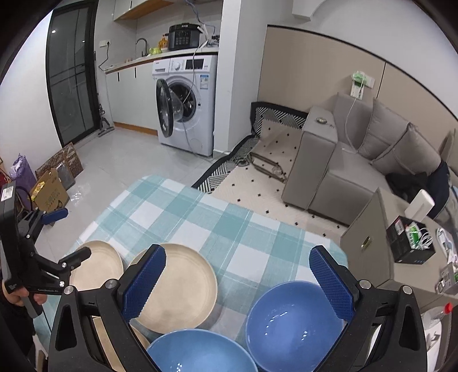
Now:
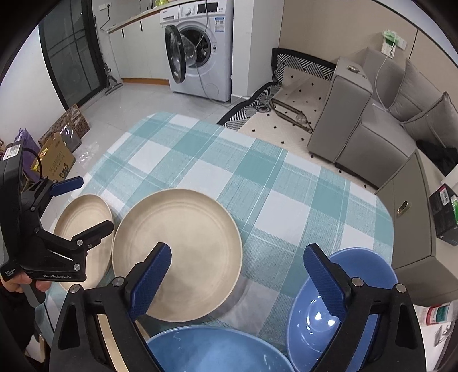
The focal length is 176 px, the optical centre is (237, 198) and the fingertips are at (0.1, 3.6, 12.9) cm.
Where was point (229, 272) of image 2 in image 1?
[209, 301]
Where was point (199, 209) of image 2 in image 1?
[185, 257]
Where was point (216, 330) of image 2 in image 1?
[201, 331]
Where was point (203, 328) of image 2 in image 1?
[192, 330]
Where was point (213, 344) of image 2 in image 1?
[200, 347]
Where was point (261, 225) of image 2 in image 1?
[231, 269]
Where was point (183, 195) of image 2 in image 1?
[174, 248]
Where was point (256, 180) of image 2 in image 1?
[228, 236]
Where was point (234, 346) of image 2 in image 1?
[214, 347]
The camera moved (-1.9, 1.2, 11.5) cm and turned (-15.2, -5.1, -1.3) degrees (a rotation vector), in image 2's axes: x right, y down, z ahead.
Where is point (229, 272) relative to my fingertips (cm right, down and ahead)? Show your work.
In image 1: (209, 301)
Lens distortion: too large to triangulate
Depth by eye ≈ 22.0 cm
Right of the camera ≈ -1.0 cm
Down from the camera ≈ 10.0 cm
Offset = (right, down, depth) − fingertips = (-1.0, 10.0, 22.0) − (0.1, 3.6, 12.9) = (-1.1, 6.4, 9.1) cm
Would the fingertips close on that exact spot? no
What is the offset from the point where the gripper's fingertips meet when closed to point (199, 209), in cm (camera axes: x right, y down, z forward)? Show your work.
In image 1: (185, 257)
Lens distortion: small
Corrected for the turn = (185, 257) rotated by (15.2, 5.1, 1.3) degrees = (203, 207)
Parallax in x = 203 − 199 = 4 px, too small to triangulate
Depth by eye ≈ 27.1 cm
Right of the camera = (x − centre x) × depth / focal length = (199 − 237) × 27.1 / 176 = -5.9 cm
Down from the camera = (y − centre y) × depth / focal length = (209 − 198) × 27.1 / 176 = 1.7 cm
Offset = (right, down, depth) − fingertips = (-5.9, 1.7, 27.1) − (0.1, 3.6, 12.9) = (-6.0, -1.9, 14.2) cm
Would the fingertips close on that exact spot? no
